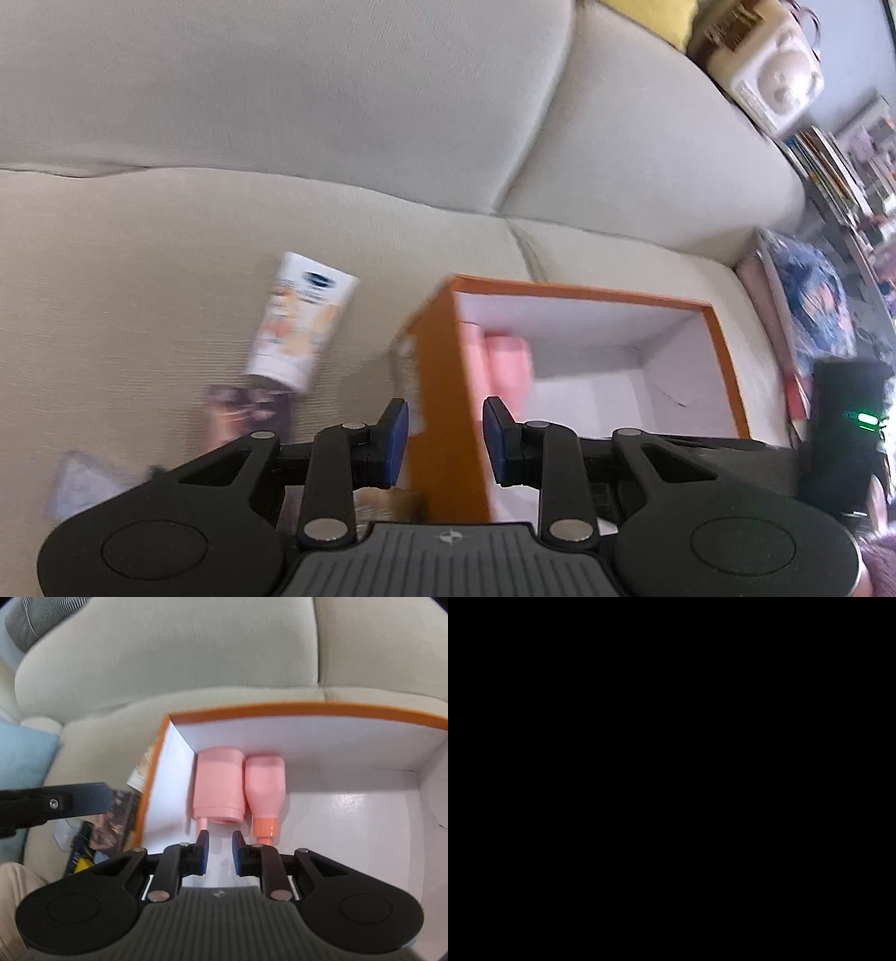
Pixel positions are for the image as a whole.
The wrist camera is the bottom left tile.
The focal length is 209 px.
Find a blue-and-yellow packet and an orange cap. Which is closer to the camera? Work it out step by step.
Blue-and-yellow packet: at (81, 855), depth ≈ 22.8 cm
Orange cap: at (266, 827), depth ≈ 18.6 cm
Compare the depths: 18.6 < 22.8
Answer: orange cap
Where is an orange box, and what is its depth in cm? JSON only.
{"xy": [280, 708], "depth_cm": 13.2}
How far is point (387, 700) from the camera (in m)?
0.246
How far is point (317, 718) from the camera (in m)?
0.133
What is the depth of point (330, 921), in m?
0.043
